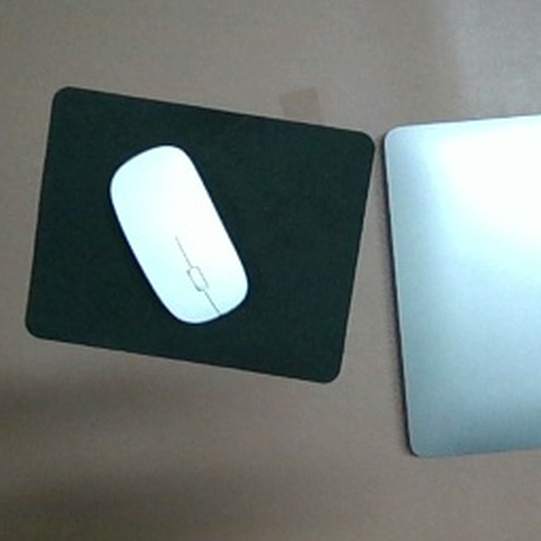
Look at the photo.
<question>What width must the gripper clear to close on the white mouse?
A: 56 millimeters B: 32 millimeters</question>
<answer>A</answer>
<question>Estimate the actual length of the white mouse.
A: 388 millimeters B: 255 millimeters C: 110 millimeters D: 167 millimeters</question>
<answer>C</answer>
<question>Tell me the distance from the viewpoint to the white mouse.
A: 503 millimeters B: 1102 millimeters</question>
<answer>A</answer>
